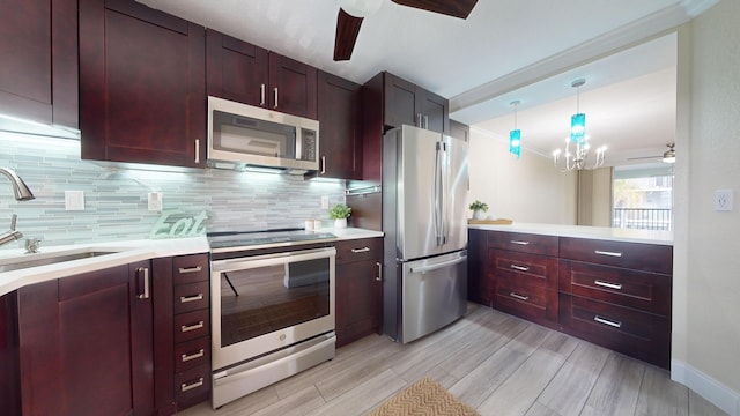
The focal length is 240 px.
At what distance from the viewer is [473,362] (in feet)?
5.99

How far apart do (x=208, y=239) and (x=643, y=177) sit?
10183mm

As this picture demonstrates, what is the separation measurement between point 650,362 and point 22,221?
4130mm

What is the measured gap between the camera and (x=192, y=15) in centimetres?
158

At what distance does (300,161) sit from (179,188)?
0.91 meters

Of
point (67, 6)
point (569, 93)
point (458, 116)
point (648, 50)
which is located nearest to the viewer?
point (67, 6)

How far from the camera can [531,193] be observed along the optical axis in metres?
5.44

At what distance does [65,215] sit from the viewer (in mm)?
1436

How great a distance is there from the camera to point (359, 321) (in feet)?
6.72

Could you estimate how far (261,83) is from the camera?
1841mm

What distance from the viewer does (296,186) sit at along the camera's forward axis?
2.36 meters

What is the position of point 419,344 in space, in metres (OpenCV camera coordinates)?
(0.42, 1.18, 2.06)

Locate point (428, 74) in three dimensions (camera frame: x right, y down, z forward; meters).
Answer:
(0.56, -1.28, 2.29)

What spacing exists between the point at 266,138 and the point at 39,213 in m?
1.32

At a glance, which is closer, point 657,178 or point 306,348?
point 306,348

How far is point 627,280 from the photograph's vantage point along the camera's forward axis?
1.84 metres

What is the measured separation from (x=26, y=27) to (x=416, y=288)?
2.64m

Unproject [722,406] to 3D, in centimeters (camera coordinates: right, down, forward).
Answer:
(202, 114, 137)

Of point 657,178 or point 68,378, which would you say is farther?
point 657,178

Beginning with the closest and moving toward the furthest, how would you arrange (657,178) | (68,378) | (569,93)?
(68,378), (569,93), (657,178)

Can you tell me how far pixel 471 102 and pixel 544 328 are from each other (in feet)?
8.03

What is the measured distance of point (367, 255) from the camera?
2100 mm

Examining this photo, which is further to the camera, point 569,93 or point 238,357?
point 569,93
